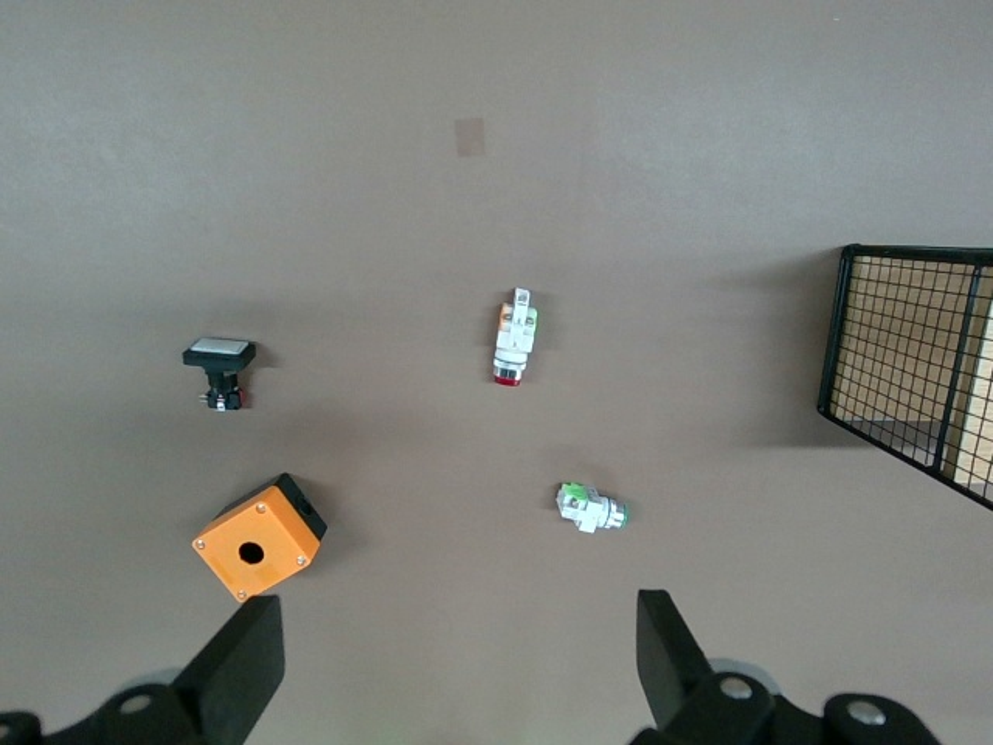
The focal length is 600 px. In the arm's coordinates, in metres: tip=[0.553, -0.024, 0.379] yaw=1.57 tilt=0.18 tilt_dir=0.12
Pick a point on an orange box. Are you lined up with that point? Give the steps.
Orange box: pixel (267, 534)
Going straight down, the gripper lands at: (480, 336)
Offset right in the image ≈ -0.183 m
Offset up in the image ≈ -0.154 m
Image right, in the arm's axes = (cos(yaw), sin(yaw)) = (cos(1.57), sin(1.57)) = (0.001, 1.000)
Image up, in the arm's axes = (-sin(yaw), cos(yaw)) = (-1.000, 0.001)
Move = offset right × image right + offset up × image up = -0.183 × (0.001, 1.000) + (-0.154) × (-1.000, 0.001) = (0.154, -0.183) m
Target = tip + move = (0.553, -0.024) + (0.154, -0.183) = (0.707, -0.207) m
Length of the move = √(0.154² + (-0.183)²) = 0.239 m
Lined up (within 0.02 m)? 0.239 ≥ 0.02, so no
